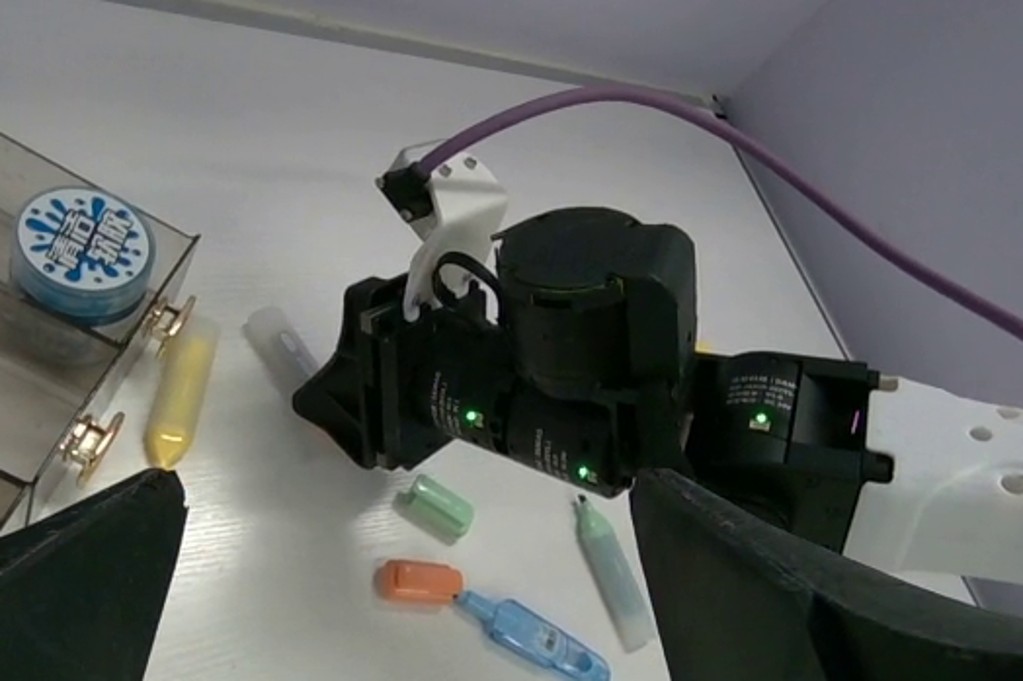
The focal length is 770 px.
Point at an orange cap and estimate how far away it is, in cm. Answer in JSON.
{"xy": [405, 582], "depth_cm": 42.4}
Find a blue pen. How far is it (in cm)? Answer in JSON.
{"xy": [514, 627], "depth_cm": 44.6}
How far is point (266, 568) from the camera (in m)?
0.406
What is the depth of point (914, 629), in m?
0.069
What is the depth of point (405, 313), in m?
0.353
